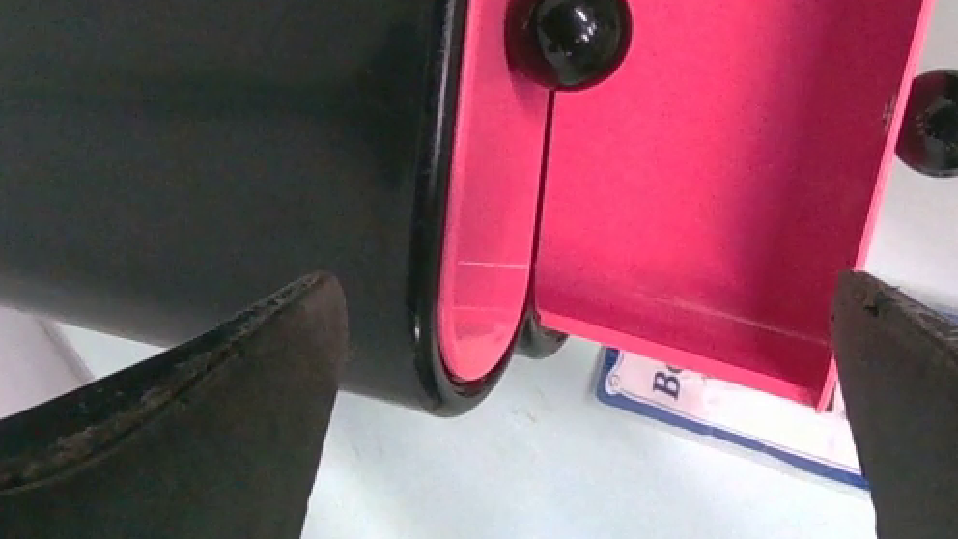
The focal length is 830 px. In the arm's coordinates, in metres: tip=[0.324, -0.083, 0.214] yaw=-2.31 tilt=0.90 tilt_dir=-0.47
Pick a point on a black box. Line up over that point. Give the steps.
Black box: at (140, 14)
Spot straight below the gripper: (714, 233)
Error right in the image: about -0.119 m
Error up in the image: about 0.059 m
Image right, in the arm's axes = (cos(yaw), sin(yaw)) = (cos(-2.31), sin(-2.31)) = (-0.674, -0.739)
Image up, in the arm's axes = (-sin(yaw), cos(yaw)) = (0.739, -0.674)
Move = error right * image right + error up * image up = -0.119 * (-0.674, -0.739) + 0.059 * (0.739, -0.674) = (0.124, 0.048) m
New position = tip + move = (0.324, -0.083) + (0.124, 0.048) = (0.448, -0.035) m
Distance to move = sqrt(0.124^2 + 0.048^2) = 0.133 m
Lined up before moving (within 0.02 m)? 0.133 >= 0.02, so no
